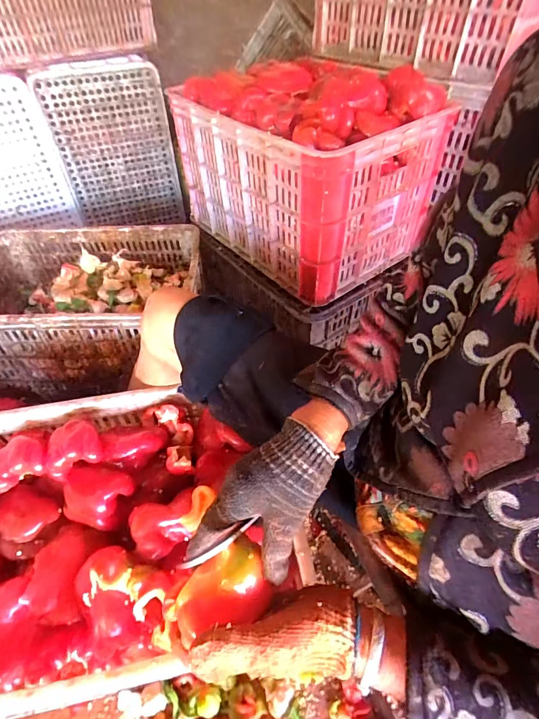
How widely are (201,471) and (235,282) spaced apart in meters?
0.51

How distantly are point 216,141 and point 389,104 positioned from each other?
0.31 meters

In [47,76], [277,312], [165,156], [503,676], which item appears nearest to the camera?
[503,676]

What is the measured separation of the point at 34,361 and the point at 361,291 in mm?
719

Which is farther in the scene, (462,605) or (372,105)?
(372,105)

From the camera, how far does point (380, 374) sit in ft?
1.16

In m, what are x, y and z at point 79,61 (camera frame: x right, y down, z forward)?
(-0.496, -0.777, 0.964)

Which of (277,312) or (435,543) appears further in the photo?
(277,312)

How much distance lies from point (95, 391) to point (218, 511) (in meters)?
0.65

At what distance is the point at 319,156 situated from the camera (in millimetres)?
530

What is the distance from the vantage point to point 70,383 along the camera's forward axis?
34.19 inches

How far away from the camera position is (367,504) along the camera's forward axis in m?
0.35

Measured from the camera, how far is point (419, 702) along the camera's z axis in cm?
25.1

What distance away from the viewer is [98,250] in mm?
970

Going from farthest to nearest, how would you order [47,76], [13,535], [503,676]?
[47,76] → [13,535] → [503,676]

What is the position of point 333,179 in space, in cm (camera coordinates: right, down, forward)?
(9.6, -27.3, 56.0)

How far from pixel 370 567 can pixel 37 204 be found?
4.178ft

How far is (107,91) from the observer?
3.287 ft

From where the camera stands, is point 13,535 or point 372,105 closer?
point 13,535

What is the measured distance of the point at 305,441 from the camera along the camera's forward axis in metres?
0.32

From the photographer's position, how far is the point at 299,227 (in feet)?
2.11

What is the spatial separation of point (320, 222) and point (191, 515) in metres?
0.47

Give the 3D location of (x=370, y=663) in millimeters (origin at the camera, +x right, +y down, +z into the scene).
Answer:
(74, 223, 271)
